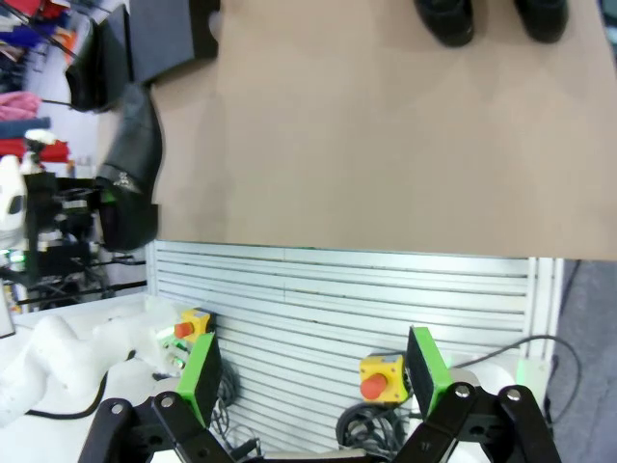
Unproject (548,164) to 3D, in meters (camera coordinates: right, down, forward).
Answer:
(0.291, -0.090, 0.350)

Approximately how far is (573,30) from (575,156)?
0.581 ft

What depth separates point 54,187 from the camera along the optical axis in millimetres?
396

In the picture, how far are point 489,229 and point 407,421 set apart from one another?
40.5 centimetres

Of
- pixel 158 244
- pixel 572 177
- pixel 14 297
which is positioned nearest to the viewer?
pixel 572 177

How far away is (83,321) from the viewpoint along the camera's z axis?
1070 mm

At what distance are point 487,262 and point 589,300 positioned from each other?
89.8 cm

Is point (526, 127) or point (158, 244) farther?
point (158, 244)

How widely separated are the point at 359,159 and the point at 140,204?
1.102 feet

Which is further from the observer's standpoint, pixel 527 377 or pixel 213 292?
pixel 213 292

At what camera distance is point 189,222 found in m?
0.68

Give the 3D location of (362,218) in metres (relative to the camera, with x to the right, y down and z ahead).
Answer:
(0.075, -0.028, 0.488)

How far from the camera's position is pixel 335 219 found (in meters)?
0.51

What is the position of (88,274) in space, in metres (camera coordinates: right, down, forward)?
(-2.094, 0.342, 2.864)

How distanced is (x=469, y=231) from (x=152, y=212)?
470 mm

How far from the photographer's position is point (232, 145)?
60.3 cm

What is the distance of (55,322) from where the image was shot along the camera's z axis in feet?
2.11

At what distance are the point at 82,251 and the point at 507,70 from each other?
10.753 ft

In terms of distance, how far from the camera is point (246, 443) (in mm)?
627

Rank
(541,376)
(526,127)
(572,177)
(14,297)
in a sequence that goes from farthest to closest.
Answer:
(14,297) > (541,376) > (526,127) > (572,177)

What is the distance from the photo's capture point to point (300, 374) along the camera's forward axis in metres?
0.73

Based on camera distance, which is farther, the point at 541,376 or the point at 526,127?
the point at 541,376

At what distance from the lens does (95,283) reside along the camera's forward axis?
279.8 cm
